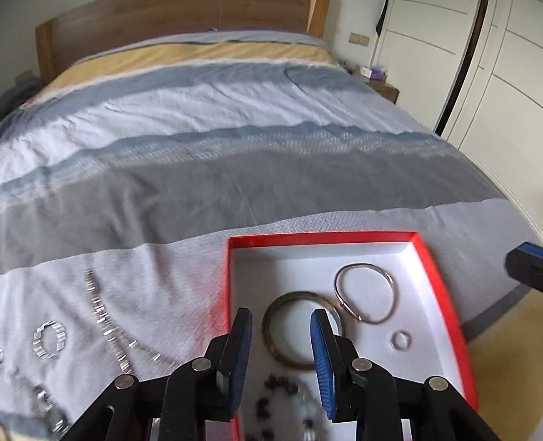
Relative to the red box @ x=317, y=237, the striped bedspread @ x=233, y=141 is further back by eighteen centimetres.
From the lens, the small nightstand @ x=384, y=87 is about one hundred forty-three centimetres away.
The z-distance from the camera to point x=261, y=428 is fifteen centimetres.
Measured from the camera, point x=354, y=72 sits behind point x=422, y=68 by thirty-three centimetres.
